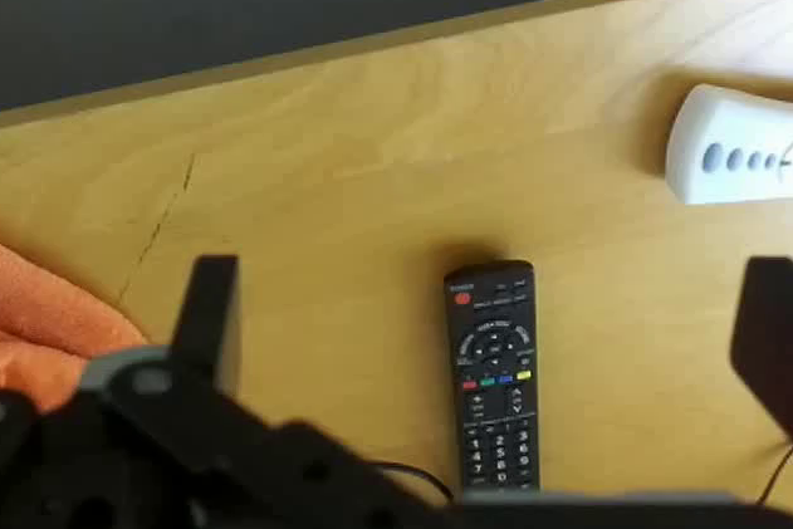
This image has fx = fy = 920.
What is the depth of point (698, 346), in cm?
56.7
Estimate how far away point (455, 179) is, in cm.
49.0
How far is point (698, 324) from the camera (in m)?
0.558
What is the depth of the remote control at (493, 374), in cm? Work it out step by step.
Physical size ≈ 4.7 cm
Opposite edges: (453, 376), (534, 374)
Apparent size = √((534 − 453)² + (376 − 374)²) = 81 px
Distance = focal length × physical size / apparent size = 920 × 4.7 / 81 = 53.4 cm
